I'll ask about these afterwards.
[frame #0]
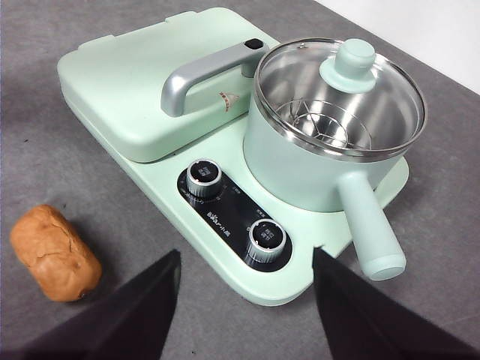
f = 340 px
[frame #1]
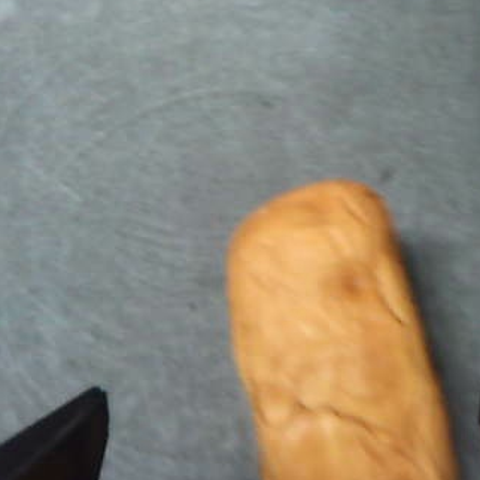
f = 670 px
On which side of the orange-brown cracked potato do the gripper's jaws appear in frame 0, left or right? Right.
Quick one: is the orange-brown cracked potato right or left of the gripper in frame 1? Right.
